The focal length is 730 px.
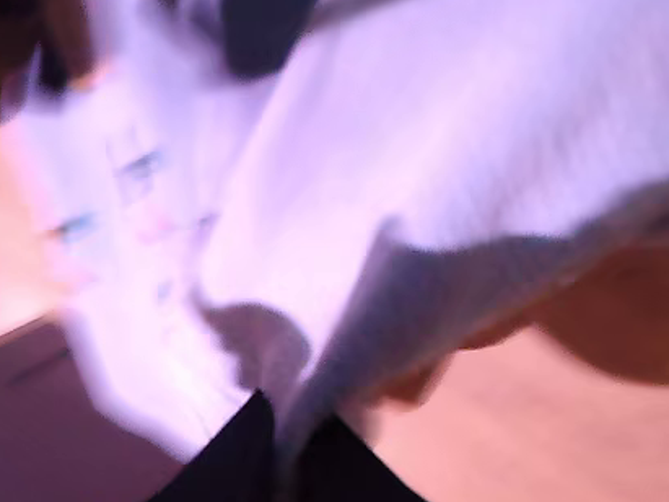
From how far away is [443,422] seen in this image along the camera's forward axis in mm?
206

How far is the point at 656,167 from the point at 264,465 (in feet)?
0.314

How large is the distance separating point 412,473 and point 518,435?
3.4cm

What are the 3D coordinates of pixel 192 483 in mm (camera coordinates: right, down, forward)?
(-18, 30, 95)

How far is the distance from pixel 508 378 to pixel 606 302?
32 millimetres

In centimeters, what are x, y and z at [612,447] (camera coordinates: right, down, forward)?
(7.0, 4.9, 19.2)

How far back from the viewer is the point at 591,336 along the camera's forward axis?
0.605ft

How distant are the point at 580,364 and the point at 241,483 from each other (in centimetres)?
11.8

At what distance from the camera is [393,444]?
214 millimetres

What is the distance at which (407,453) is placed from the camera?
8.40 inches

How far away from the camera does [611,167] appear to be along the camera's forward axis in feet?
0.488

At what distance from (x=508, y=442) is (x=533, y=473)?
0.42 inches

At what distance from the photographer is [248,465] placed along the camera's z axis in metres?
0.100

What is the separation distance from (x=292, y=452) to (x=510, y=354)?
9.6 cm

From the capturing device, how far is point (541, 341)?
18.9 cm

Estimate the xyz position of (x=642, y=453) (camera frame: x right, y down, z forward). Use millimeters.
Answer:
(76, 50, 190)

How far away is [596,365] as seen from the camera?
18.6 cm

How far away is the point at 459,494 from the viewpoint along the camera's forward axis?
212 mm
